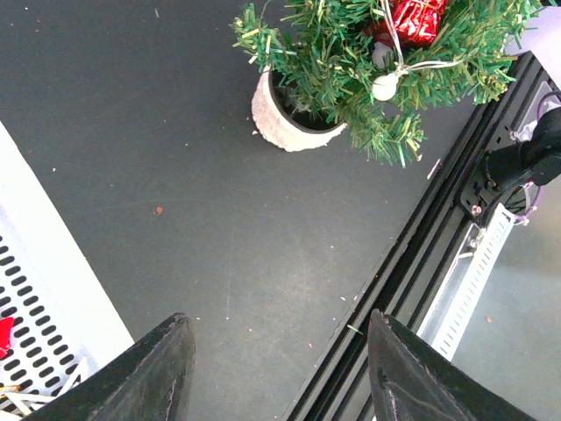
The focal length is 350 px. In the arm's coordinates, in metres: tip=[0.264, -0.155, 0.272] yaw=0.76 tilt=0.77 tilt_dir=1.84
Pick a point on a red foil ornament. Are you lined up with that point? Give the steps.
Red foil ornament: at (417, 17)
Where the gripper would land if lowered straight down: (172, 300)
Gap right in the picture ~ 0.098 m
Gap up in the picture ~ 0.164 m
Picture right, in the arm's axes = (cos(yaw), sin(yaw)) = (cos(0.76), sin(0.76)) = (0.725, 0.689)
Picture up, in the arm's axes = (-sin(yaw), cos(yaw)) = (-0.689, 0.725)
Move = gap right * picture right + gap up * picture up = 0.098 * (0.725, 0.689) + 0.164 * (-0.689, 0.725) = (-0.042, 0.186) m
New position = tip + move = (0.264, -0.155) + (-0.042, 0.186) = (0.222, 0.031) m
Length of the move = sqrt((-0.042)**2 + 0.186**2) = 0.191 m
Lined up (within 0.02 m)? 0.191 >= 0.02, so no
